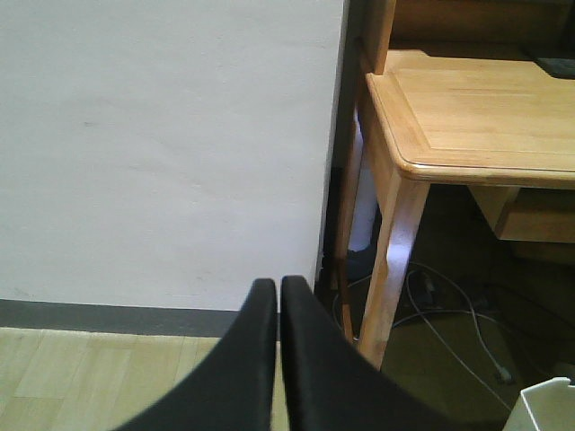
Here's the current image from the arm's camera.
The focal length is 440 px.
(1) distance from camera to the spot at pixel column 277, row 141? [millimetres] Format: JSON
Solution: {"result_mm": 846}
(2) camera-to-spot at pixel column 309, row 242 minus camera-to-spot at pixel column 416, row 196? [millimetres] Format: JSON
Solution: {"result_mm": 421}
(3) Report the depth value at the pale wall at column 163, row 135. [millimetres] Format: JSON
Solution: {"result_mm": 846}
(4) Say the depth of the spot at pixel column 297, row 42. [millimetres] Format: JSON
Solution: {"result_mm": 738}
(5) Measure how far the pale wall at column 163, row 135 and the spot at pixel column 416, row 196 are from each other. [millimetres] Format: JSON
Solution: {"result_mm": 495}
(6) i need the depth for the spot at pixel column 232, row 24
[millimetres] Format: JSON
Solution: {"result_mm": 726}
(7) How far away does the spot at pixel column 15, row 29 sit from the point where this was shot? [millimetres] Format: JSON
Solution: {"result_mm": 736}
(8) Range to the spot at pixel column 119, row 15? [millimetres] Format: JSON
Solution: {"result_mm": 721}
